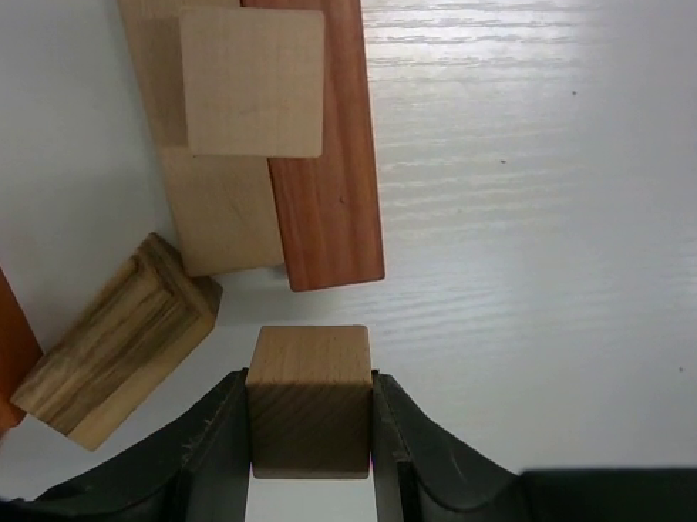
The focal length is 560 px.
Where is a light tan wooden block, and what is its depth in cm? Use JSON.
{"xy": [309, 377], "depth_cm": 12.7}
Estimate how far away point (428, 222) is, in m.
0.180
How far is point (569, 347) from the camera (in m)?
0.204
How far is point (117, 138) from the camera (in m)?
0.161
